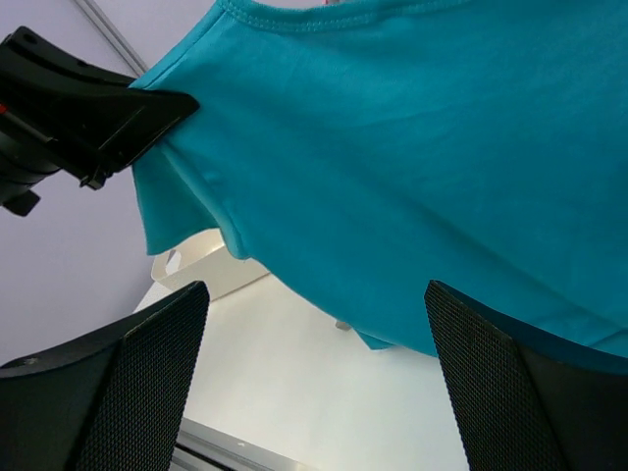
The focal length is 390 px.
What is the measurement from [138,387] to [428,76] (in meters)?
0.236

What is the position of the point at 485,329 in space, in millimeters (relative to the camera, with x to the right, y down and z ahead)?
(42, 23, 97)

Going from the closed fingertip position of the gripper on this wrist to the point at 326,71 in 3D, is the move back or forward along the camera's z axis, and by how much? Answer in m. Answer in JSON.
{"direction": "forward", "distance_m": 0.105}

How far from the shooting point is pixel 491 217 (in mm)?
282

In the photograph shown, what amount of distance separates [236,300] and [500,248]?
1.876ft

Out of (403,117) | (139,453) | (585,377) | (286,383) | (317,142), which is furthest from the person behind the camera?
(286,383)

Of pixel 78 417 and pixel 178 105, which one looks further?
pixel 178 105

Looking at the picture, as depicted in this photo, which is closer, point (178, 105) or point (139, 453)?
point (139, 453)

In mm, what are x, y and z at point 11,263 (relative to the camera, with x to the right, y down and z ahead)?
(-629, 49, 779)

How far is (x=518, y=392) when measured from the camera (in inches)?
3.19

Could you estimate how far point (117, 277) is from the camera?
954 millimetres

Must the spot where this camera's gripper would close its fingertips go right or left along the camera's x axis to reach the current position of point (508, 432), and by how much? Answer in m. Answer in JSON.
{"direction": "right", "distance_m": 0.045}

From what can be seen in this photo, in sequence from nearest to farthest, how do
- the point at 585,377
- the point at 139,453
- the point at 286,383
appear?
the point at 585,377 < the point at 139,453 < the point at 286,383

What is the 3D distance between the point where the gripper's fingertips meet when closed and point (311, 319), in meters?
0.497

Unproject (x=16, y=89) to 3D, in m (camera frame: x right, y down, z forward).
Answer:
(-0.192, -0.096, 0.242)

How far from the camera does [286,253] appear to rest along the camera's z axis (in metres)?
0.347

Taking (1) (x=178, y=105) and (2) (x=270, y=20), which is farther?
(1) (x=178, y=105)

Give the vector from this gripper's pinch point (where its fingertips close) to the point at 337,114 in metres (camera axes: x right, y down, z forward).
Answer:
(0.015, -0.108, 0.121)

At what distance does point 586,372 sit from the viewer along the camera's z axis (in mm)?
62

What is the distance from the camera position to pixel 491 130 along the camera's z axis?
10.00 inches

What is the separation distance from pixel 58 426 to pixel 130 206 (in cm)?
103.0

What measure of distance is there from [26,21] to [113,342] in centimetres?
105.9

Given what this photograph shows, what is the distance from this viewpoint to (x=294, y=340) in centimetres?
62.1

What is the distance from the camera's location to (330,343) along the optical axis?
0.582 m

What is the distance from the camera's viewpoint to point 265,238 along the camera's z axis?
34.2 centimetres

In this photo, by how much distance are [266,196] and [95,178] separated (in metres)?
0.129
